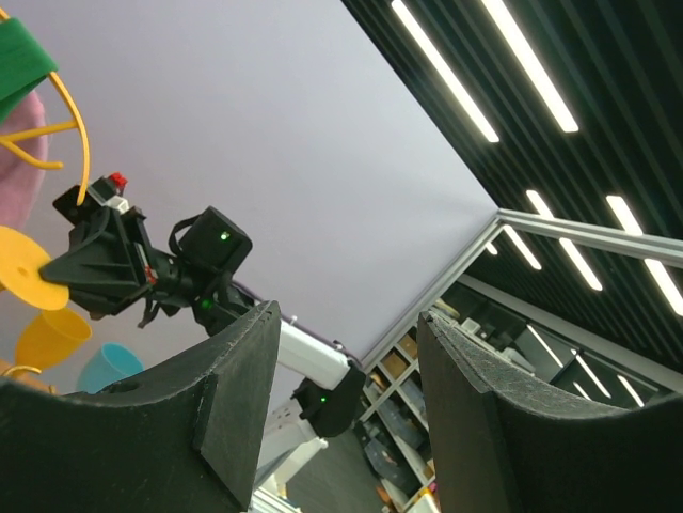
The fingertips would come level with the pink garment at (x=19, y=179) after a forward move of 208 mm.
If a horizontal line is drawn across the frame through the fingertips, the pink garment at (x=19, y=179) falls above it.
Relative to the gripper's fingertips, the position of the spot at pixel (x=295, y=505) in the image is lower.
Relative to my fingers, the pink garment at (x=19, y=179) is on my left.
